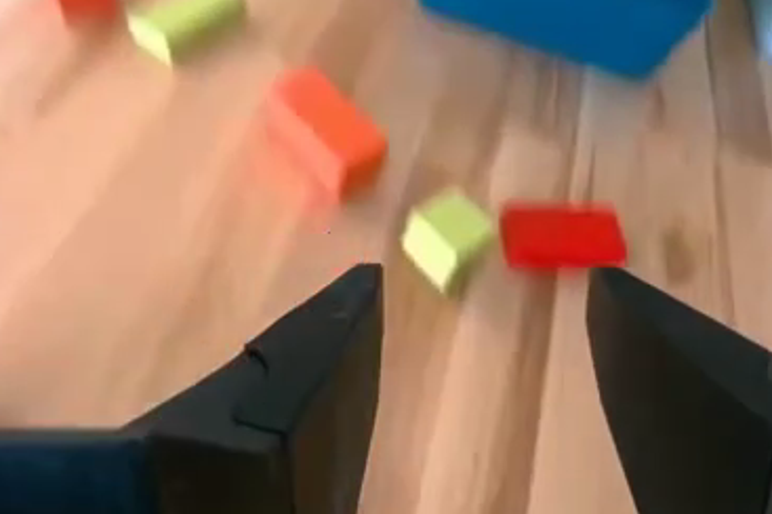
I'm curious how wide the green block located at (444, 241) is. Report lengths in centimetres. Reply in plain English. The width across the green block located at (444, 241) works out to 3.8 centimetres.
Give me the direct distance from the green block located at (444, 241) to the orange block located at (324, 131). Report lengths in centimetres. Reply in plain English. The direct distance between the green block located at (444, 241) and the orange block located at (324, 131) works out to 7.8 centimetres.
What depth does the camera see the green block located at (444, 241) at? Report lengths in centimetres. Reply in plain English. Measured from the camera, the green block located at (444, 241) is 29.9 centimetres away.
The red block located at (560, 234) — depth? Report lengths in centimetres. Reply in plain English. The distance between the lens and the red block located at (560, 234) is 33.9 centimetres.
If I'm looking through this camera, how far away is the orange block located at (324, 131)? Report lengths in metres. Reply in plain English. From the viewpoint of this photo, the orange block located at (324, 131) is 0.322 metres away.
